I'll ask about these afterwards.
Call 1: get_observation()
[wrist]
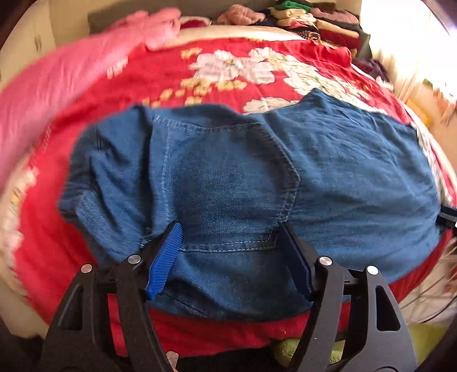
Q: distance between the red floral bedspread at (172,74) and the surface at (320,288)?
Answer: 32.6 cm
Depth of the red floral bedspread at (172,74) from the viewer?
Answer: 24.7 cm
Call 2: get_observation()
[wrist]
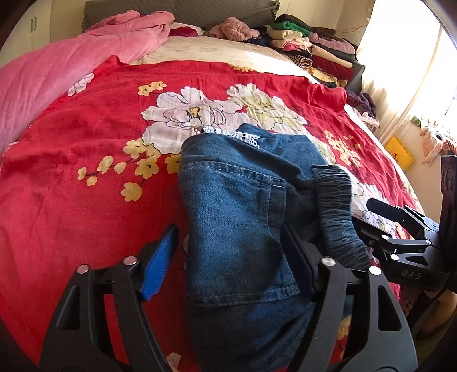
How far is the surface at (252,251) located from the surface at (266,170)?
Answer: 6.9 cm
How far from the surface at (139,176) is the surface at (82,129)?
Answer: 12.8 cm
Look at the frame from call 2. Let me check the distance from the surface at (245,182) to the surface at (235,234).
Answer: 4.2 cm
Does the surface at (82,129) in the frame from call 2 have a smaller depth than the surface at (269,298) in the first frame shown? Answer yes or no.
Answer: no
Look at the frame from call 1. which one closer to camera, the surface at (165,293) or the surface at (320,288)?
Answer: the surface at (320,288)
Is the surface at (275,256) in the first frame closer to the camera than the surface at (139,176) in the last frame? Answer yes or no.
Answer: yes
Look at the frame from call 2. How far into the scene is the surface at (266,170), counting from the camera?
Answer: 14.2 cm
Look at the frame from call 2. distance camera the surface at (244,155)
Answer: 15.0 cm
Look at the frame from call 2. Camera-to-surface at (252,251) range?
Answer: 10.1 cm
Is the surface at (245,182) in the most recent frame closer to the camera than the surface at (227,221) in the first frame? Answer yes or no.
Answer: no
